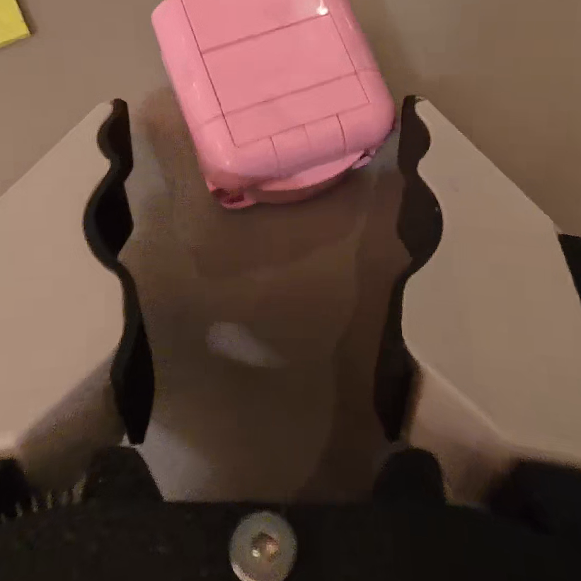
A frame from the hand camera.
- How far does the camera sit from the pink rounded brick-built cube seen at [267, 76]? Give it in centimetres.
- 12.2 centimetres
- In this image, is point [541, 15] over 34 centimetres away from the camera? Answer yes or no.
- no
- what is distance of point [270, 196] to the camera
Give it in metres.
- 0.138 metres
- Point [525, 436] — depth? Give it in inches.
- 2.7 inches
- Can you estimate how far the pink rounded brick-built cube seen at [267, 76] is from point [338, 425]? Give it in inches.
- 3.5 inches
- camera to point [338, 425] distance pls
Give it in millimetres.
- 155 millimetres
